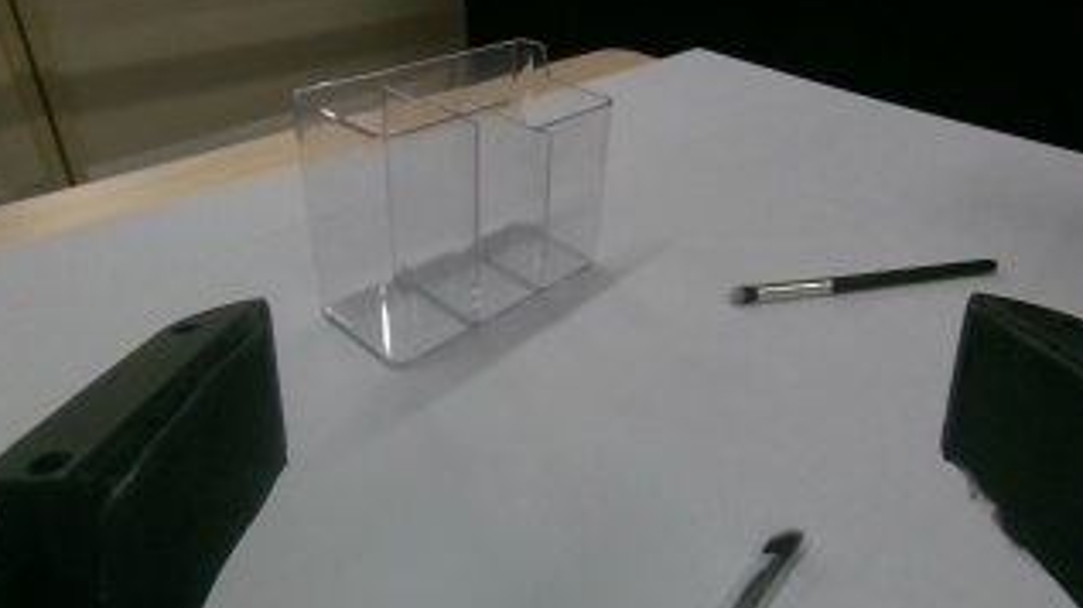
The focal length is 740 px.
From the viewpoint of this photo, the organiser is 0.27 m away.
The physical width of the organiser comes out to 0.13 m.
